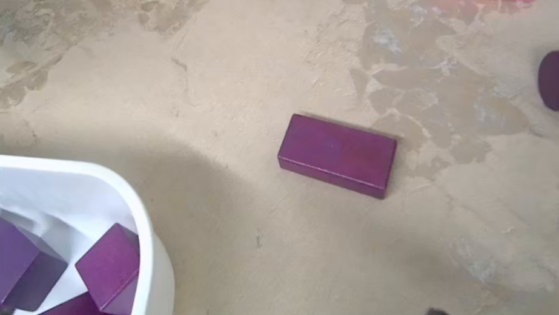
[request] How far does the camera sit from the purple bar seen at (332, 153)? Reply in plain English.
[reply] Close to 22.6 centimeters.
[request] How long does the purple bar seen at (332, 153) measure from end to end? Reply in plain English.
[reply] Roughly 5.9 centimeters.
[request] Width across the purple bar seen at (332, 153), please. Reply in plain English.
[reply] Looks like 3.2 centimeters.
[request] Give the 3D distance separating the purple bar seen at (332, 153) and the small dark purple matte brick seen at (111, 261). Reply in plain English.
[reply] 12.9 centimeters or so.
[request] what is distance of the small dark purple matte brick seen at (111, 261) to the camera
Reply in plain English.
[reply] It's roughly 20.8 centimeters from the lens.
